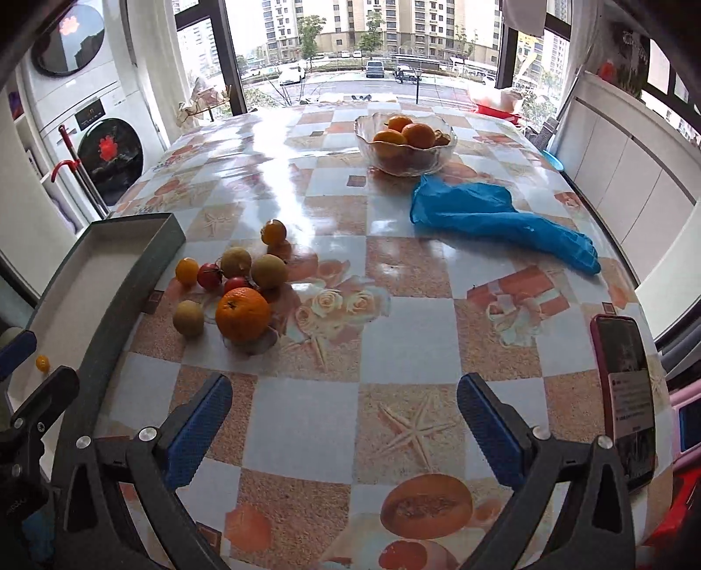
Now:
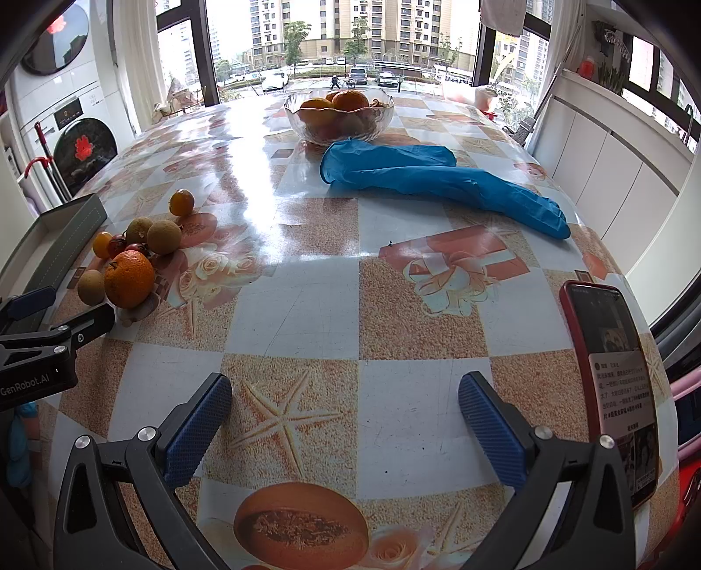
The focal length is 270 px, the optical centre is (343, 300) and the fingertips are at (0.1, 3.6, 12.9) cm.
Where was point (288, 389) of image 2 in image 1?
[416, 408]
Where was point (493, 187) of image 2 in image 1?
[545, 232]
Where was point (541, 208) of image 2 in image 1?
[579, 248]
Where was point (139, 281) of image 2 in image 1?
[260, 319]
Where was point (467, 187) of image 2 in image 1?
[526, 232]
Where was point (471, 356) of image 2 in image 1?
[532, 376]
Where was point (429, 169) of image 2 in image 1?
[499, 217]
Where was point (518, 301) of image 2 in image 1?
[562, 333]
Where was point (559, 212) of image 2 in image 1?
[593, 249]
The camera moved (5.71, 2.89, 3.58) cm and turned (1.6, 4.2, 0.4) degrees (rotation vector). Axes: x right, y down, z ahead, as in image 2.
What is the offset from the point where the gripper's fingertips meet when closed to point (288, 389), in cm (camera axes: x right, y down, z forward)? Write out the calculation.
In image 1: (416, 408)
Lens distortion: too large to triangulate
Estimated depth: about 11.2 cm
Right of the camera: about -2.4 cm
Down from the camera: about 3.9 cm
From the fingertips = (right, down, depth) - fingertips = (-2.4, 3.9, 11.2) - (0.1, 3.6, 12.9) = (-2.5, 0.3, -1.7) cm
Would closing now pinch that exact spot? maybe
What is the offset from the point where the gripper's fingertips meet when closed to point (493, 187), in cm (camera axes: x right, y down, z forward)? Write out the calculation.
In image 1: (545, 232)
Lens distortion: large, but it has little effect on this depth
Without the rotation = (545, 232) rotated by (-1.6, -4.2, -0.4) degrees = (514, 242)
Parallax in y = 242 - 187 = 55 px
Pixels from centre = 242 - 300 = -58 px
Depth = (focal length * move down - pixels from centre * move ahead) / parallax = (270 * 2.89 - (-58) * 3.58) / 55 = (780.3 - (-207.64)) / 55 = 987.94 / 55 = 18.0 cm
Right of the camera: about 12.2 cm
Down from the camera: about -9.1 cm
From the fingertips = (right, down, depth) - fingertips = (12.2, -9.1, 18.0) - (0.1, 3.6, 12.9) = (12.1, -12.7, 5.1) cm
Would closing now pinch that exact spot? no
